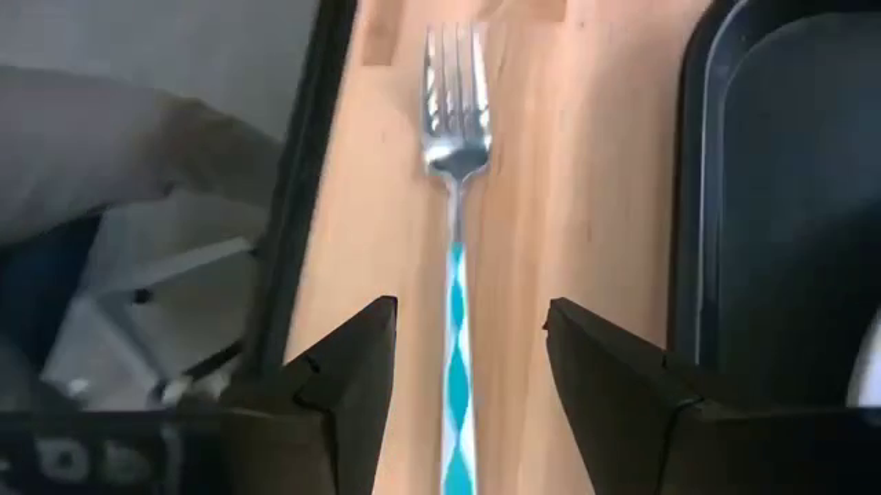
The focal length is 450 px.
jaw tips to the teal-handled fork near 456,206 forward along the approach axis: 0.076 metres.
